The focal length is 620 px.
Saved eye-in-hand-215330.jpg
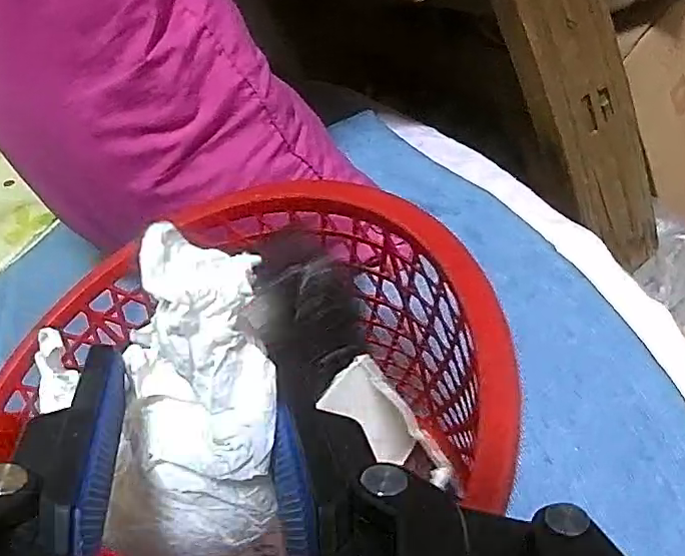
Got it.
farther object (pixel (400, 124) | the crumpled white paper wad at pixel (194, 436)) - Pixel (400, 124)
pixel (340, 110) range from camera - 0.628 m
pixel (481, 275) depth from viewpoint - 0.186 m
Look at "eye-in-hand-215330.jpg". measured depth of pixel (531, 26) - 0.453 m
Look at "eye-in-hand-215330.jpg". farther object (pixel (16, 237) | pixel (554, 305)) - Pixel (16, 237)
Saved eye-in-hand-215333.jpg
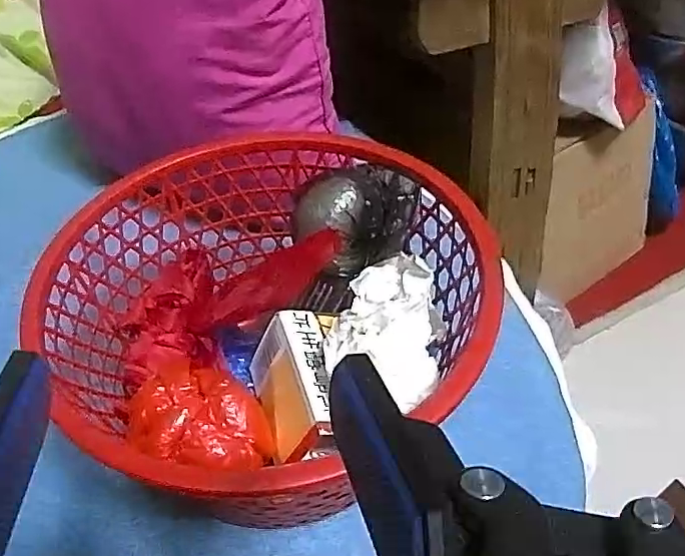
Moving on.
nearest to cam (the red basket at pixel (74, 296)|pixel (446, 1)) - The red basket at pixel (74, 296)
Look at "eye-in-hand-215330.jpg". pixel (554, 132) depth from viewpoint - 0.521 m
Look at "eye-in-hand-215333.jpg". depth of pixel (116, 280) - 0.363 m
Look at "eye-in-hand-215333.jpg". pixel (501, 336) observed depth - 0.445 m
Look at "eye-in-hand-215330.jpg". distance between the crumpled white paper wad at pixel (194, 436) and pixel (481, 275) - 0.104 m
